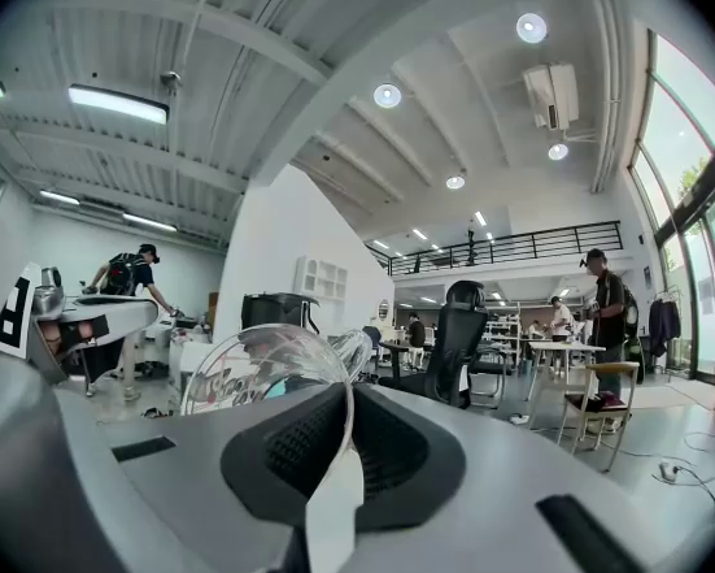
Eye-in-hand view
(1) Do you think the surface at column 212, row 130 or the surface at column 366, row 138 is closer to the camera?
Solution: The surface at column 212, row 130.
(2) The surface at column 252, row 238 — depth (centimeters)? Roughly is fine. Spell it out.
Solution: Two hundred five centimetres.
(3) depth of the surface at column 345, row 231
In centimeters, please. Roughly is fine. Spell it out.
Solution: Four hundred sixteen centimetres.
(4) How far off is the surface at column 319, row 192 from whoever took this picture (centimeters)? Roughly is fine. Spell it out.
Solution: Three hundred seventy-two centimetres.
